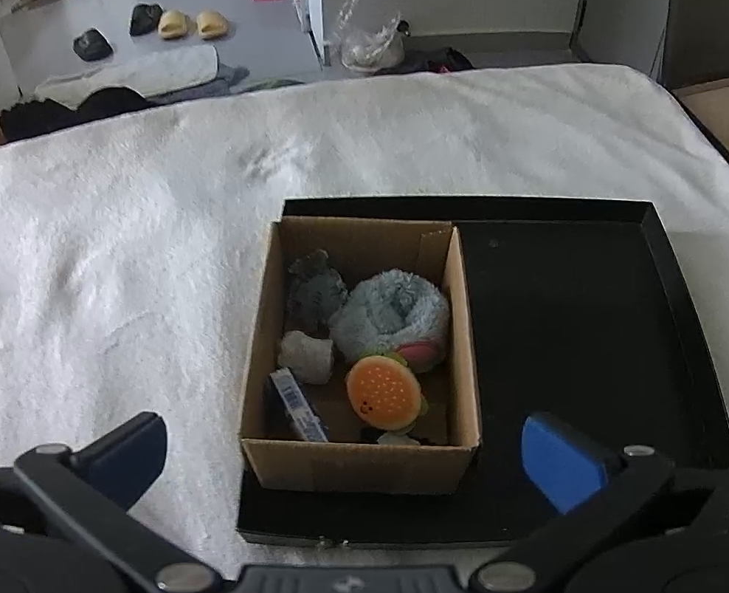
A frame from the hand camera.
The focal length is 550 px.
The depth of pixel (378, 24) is 1393mm.
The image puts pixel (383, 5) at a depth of 1427mm.
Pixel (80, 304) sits 487mm from the camera.
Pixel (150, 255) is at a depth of 526mm.
